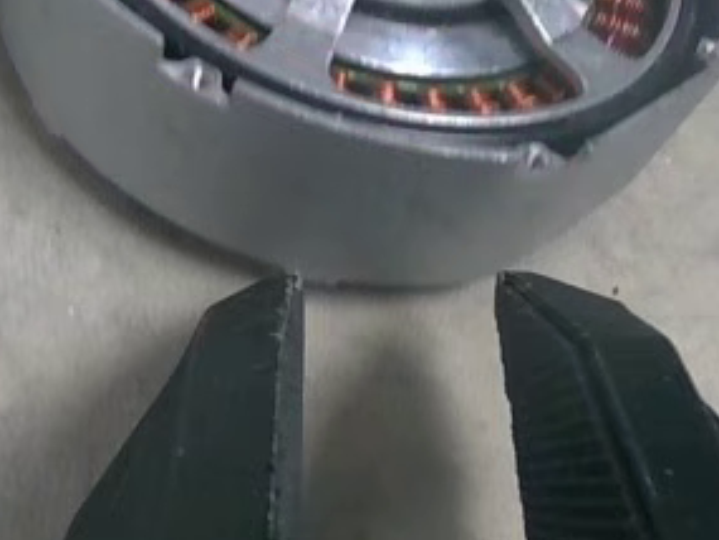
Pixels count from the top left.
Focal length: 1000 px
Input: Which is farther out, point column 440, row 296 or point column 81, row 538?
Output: point column 440, row 296
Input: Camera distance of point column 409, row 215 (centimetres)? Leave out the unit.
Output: 9.9
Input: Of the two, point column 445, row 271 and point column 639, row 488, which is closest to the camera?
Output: point column 639, row 488
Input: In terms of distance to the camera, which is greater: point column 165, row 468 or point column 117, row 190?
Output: point column 117, row 190
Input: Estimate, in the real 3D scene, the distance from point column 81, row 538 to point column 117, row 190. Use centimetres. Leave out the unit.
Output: 5.2
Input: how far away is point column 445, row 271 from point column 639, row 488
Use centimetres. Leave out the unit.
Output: 4.6
